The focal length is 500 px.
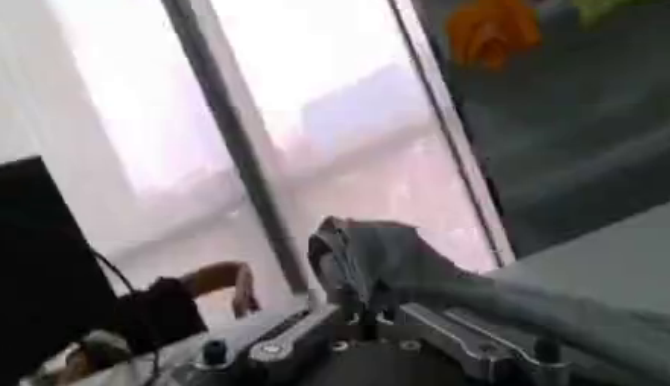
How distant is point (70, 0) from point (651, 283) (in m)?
2.036

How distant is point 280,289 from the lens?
1900mm

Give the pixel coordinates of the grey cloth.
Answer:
[382,253]

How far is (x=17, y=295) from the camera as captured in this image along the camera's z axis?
0.759 meters

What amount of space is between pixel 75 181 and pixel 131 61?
1.730 feet

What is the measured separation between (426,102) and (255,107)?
1.957 feet

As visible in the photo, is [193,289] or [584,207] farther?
[193,289]

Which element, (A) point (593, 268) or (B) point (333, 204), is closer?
(A) point (593, 268)

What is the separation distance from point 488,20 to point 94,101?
1.492 meters

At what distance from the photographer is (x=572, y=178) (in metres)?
1.085

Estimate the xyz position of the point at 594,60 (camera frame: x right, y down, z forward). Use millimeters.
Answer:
(727, -372, 1383)

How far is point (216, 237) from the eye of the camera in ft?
6.258

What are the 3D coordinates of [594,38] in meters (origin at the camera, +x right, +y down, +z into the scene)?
(0.723, -0.430, 1.373)

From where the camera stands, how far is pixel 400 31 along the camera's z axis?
1599 millimetres

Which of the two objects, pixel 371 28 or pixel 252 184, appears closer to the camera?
pixel 371 28

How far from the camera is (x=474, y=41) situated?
1058 mm

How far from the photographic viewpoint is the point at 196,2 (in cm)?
175.0

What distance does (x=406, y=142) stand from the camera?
1686 millimetres
